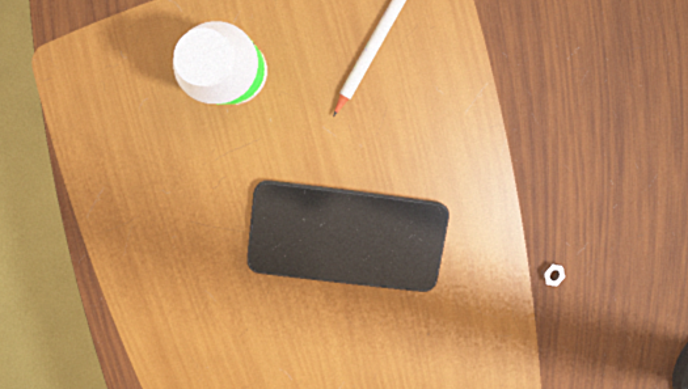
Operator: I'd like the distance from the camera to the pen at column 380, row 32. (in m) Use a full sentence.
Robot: The estimated depth of the pen at column 380, row 32 from the camera is 0.36 m.
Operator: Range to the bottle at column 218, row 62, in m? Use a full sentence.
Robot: Along the camera's viewing axis, the bottle at column 218, row 62 is 0.26 m out.
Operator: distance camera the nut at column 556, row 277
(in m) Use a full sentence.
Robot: The nut at column 556, row 277 lies at roughly 0.41 m from the camera.
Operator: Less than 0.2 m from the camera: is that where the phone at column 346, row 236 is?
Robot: No.
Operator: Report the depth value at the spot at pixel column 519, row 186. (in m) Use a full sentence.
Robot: The camera is separated from the spot at pixel column 519, row 186 by 0.39 m.
